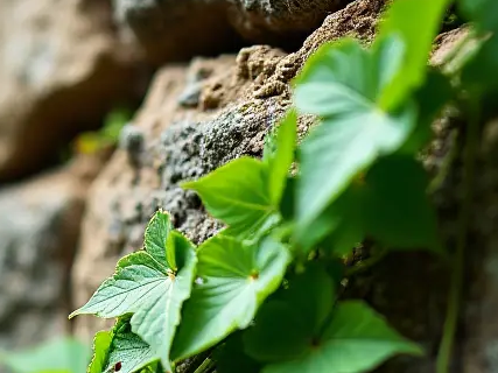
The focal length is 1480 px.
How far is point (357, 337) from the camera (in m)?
0.593
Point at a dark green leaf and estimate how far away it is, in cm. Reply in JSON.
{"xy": [149, 287], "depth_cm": 65.4}
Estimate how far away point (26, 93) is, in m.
0.903
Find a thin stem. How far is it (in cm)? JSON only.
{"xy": [447, 349], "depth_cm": 59.6}
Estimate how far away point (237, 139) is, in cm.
71.1
